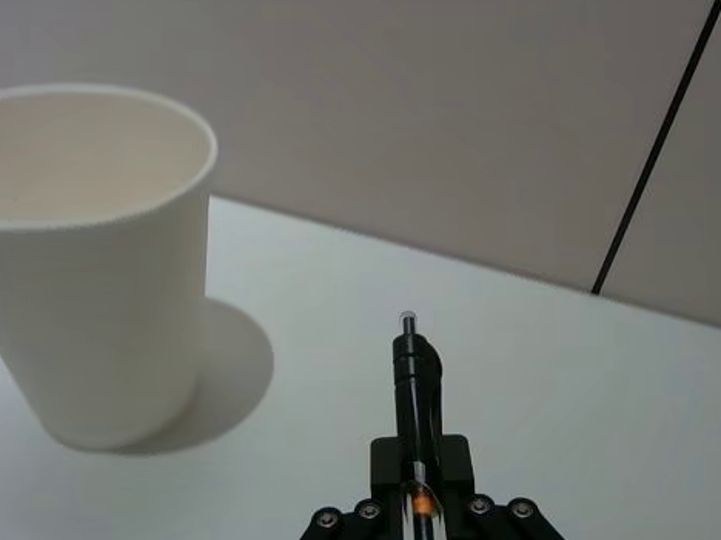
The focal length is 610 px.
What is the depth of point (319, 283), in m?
0.324
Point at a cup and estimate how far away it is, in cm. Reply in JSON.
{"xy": [77, 257], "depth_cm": 17.7}
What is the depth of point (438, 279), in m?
0.339
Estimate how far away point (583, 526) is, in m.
0.237
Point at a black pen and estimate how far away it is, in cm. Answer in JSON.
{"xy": [416, 382], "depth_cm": 16.7}
